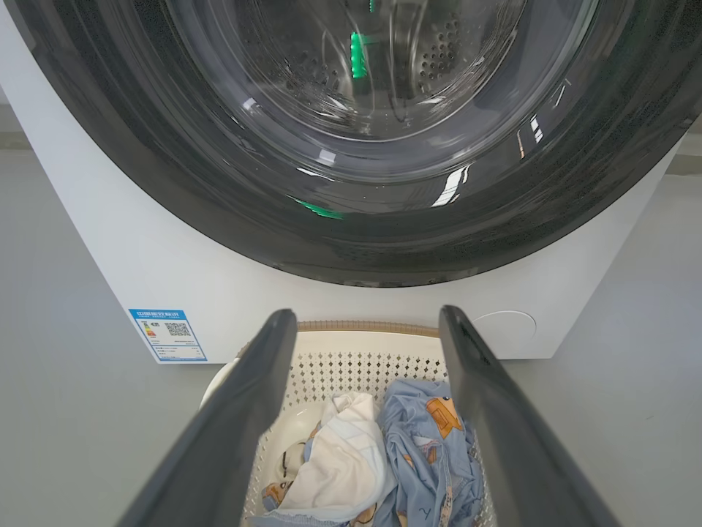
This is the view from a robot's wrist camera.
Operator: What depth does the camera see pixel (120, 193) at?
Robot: 33.8cm.
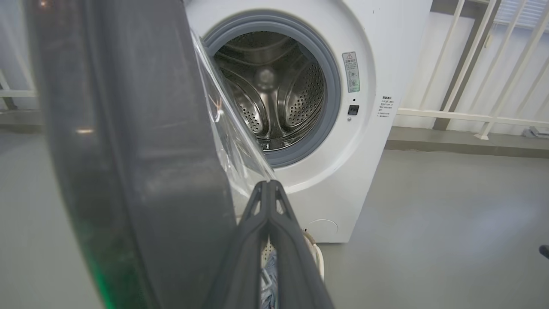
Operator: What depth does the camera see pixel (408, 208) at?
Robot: 86.2cm.
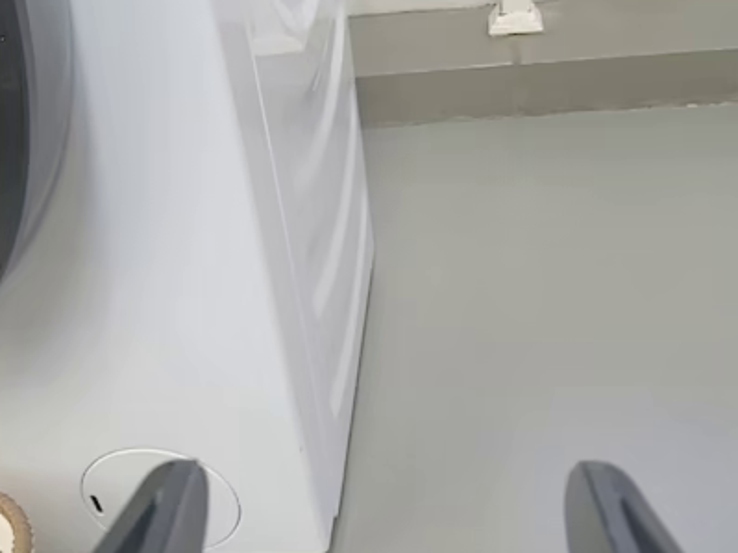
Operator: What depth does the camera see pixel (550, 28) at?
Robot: 125.4cm.
